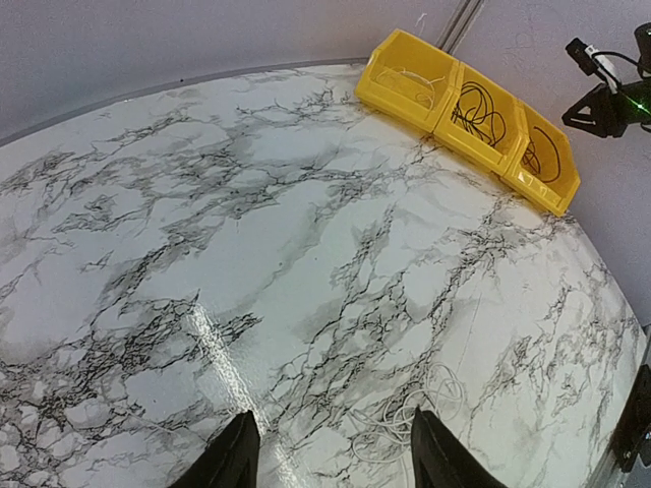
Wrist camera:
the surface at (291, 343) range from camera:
27.5 cm.
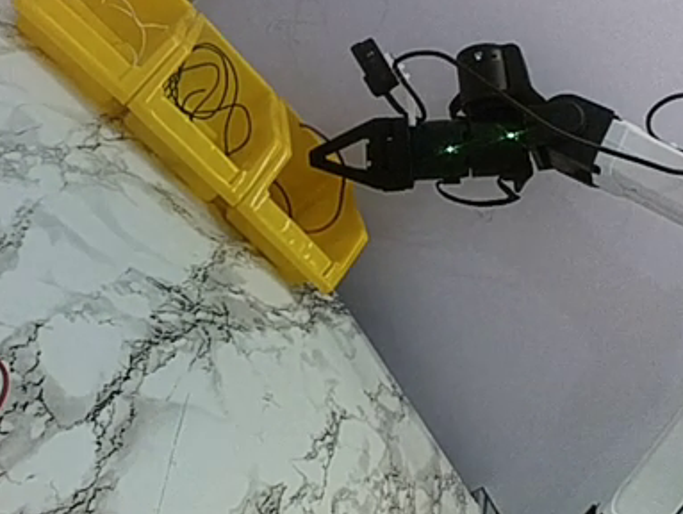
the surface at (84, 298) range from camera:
30.1 cm.
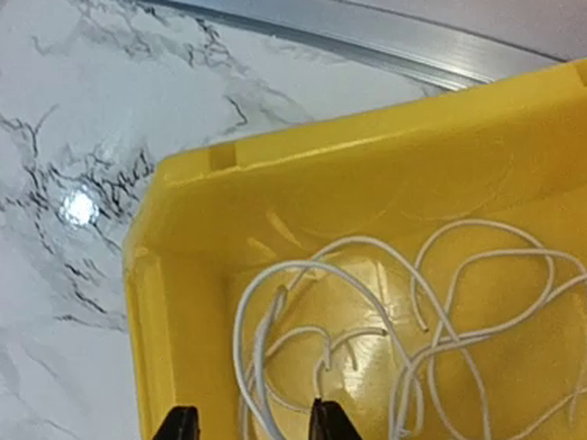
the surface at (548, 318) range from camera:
16.7 cm.
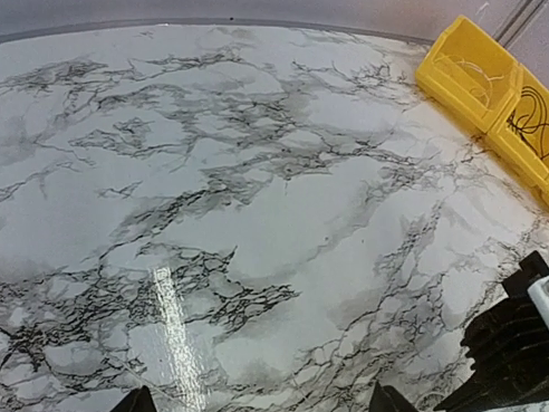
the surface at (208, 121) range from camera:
33.0 cm.
